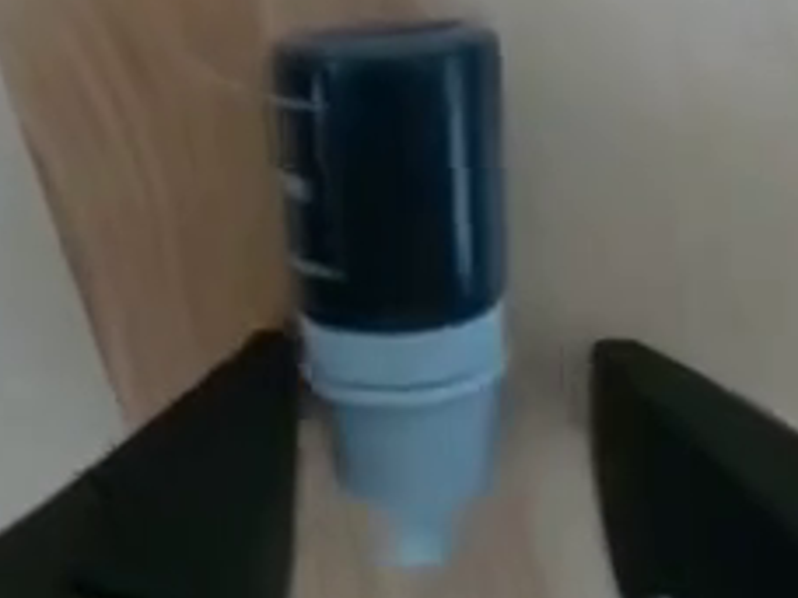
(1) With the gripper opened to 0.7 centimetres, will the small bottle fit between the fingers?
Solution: No.
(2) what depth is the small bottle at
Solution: 9.1 centimetres.
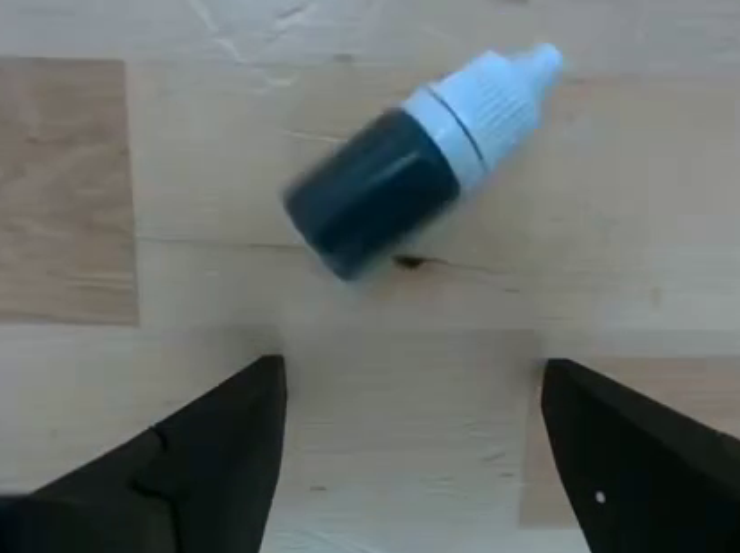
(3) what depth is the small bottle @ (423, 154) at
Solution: 9.1 centimetres.
